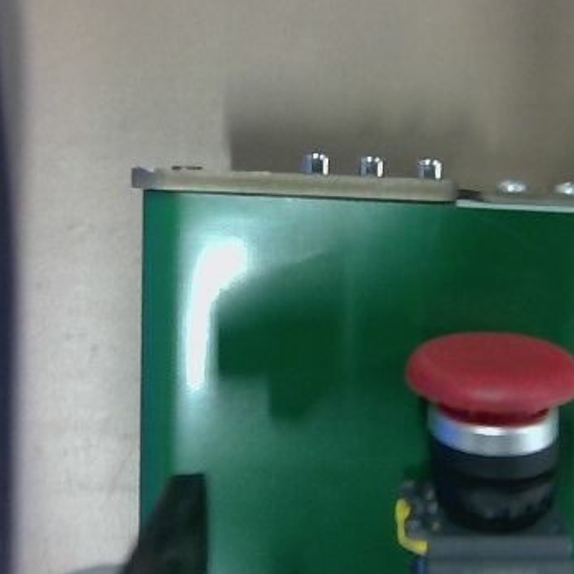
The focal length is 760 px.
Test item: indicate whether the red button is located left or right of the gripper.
right

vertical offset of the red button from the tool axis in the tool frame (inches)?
0.8 inches up

